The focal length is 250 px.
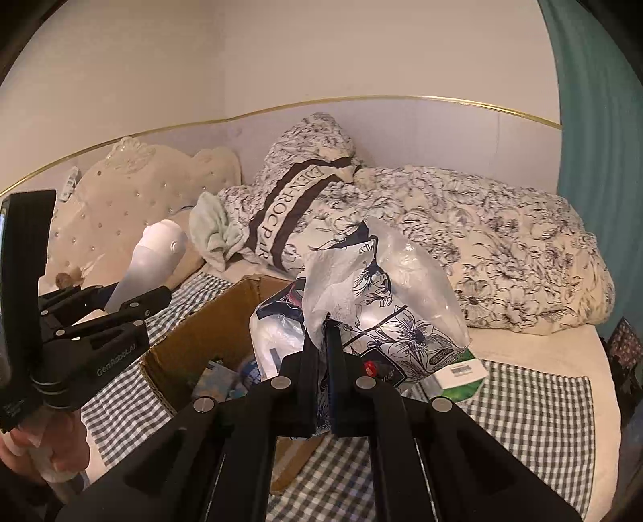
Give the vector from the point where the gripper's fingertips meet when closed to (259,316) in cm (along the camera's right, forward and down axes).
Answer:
(-3.8, 1.6, -0.8)

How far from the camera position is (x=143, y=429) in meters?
0.277

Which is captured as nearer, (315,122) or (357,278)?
(357,278)

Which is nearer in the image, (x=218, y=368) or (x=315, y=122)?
(x=218, y=368)

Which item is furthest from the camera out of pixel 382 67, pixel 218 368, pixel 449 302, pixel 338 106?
pixel 338 106

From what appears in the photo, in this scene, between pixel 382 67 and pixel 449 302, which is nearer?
pixel 449 302

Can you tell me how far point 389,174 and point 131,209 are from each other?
1.309 meters

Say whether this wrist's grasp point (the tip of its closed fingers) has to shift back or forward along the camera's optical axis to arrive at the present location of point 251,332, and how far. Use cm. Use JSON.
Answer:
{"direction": "forward", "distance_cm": 1.9}

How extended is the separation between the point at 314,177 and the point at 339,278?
0.586m

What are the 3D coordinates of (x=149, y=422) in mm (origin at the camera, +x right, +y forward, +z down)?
(-303, 297, 269)

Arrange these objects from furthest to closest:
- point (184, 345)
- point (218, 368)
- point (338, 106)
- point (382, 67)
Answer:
point (338, 106), point (382, 67), point (218, 368), point (184, 345)

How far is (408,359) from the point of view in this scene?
0.120 meters

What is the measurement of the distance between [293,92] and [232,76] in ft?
2.047

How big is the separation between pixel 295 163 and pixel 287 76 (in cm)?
99.2

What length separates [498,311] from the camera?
0.421 m

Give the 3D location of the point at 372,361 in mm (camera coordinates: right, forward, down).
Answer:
(27, 123, 48)

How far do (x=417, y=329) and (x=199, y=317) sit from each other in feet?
1.089

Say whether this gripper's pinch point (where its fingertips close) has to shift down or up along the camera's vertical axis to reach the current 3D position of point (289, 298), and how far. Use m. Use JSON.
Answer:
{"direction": "up", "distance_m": 0.019}

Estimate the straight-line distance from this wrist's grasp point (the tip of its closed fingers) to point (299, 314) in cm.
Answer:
2.0

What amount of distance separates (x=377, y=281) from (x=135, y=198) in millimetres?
1474

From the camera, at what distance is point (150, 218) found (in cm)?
115.8

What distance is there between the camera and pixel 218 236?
2.503 feet

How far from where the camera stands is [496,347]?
0.410 meters

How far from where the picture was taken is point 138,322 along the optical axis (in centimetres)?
12.0

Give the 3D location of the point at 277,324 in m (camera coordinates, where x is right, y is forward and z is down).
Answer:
(-0.025, 0.140, 0.031)

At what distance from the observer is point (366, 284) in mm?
124

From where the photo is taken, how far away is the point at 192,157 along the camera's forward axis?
1352 millimetres
